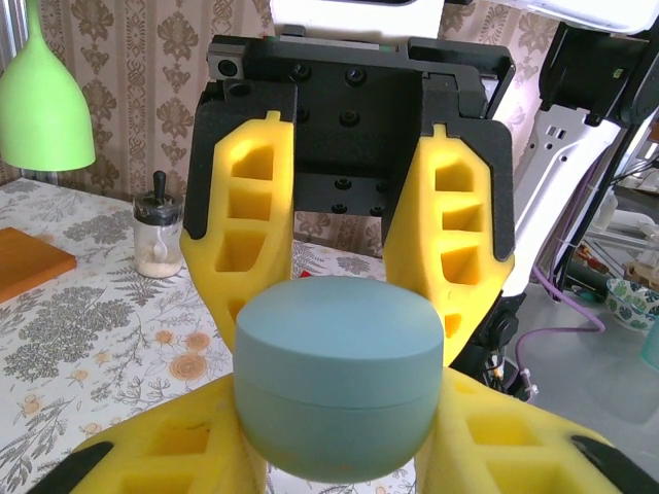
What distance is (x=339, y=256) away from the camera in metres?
0.731

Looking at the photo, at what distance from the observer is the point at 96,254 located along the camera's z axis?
1.919 ft

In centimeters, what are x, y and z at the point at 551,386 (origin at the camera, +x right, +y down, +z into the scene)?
(30.5, 19.4, 55.6)

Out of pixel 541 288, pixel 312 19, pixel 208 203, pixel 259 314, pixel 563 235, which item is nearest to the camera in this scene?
pixel 259 314

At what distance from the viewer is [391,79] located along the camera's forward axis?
11.7 centimetres

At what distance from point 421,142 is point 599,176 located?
60.9 cm

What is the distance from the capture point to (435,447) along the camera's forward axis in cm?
6.9

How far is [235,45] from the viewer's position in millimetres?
119

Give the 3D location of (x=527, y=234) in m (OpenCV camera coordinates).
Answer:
(0.200, -0.014, 0.409)

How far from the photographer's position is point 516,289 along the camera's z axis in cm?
44.4

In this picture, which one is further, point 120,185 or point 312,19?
point 120,185

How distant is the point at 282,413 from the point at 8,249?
0.627m

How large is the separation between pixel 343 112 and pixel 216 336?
427mm

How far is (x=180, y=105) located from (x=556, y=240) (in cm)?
69.4

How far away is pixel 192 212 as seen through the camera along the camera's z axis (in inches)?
3.87

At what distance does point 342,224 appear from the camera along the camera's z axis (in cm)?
79.2

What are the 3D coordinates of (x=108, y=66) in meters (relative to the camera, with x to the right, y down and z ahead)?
(-0.387, -0.313, 0.685)

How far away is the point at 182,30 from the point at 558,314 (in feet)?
2.670

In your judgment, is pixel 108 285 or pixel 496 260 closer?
pixel 496 260

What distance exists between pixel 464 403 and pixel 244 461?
0.130ft

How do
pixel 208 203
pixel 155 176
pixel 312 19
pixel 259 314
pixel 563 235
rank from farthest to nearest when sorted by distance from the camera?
pixel 563 235
pixel 155 176
pixel 312 19
pixel 208 203
pixel 259 314

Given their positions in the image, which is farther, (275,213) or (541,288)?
(541,288)

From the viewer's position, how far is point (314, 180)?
0.490ft
